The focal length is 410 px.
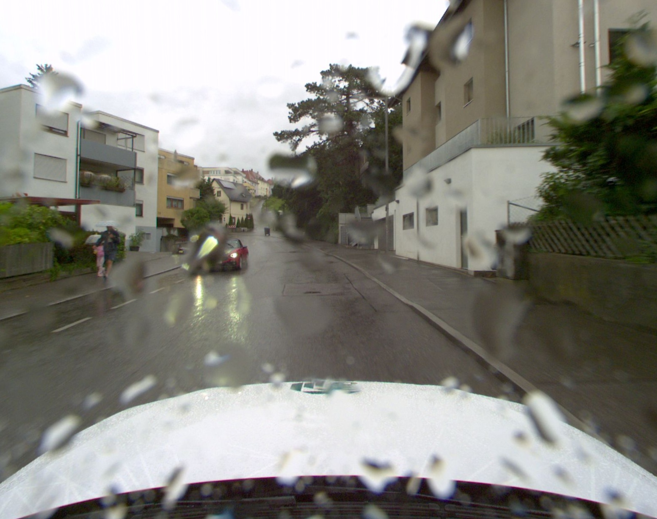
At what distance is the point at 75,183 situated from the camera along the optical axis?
80.6ft

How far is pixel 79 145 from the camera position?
2481cm

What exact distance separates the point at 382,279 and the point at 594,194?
668 centimetres

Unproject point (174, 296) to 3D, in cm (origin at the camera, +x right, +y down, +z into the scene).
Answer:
(-371, 86, 986)

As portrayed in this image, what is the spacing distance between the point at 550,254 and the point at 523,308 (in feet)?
3.47

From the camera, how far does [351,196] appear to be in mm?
39382

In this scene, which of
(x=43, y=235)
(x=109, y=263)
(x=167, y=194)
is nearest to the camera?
(x=43, y=235)

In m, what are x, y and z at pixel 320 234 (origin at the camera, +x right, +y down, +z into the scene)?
(-1.04, -2.93, 47.22)

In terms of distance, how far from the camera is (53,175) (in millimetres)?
23311

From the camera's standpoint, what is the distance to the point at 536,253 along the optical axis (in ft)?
25.7

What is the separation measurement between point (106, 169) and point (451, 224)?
2554 cm

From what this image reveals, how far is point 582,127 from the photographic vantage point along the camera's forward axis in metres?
6.21

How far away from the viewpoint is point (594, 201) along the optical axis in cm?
613

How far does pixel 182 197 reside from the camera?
49712 millimetres

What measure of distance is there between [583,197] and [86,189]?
27172 millimetres

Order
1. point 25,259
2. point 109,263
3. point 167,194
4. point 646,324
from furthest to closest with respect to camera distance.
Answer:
point 167,194, point 109,263, point 25,259, point 646,324

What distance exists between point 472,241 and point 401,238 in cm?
839

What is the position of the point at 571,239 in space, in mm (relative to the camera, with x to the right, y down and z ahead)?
(4031, -349, 6936)

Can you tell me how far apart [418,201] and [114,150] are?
70.1 ft

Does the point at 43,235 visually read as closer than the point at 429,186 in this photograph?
Yes

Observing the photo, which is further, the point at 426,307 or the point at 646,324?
the point at 426,307

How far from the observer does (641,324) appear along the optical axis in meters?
5.47

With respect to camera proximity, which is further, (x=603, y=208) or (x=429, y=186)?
(x=429, y=186)
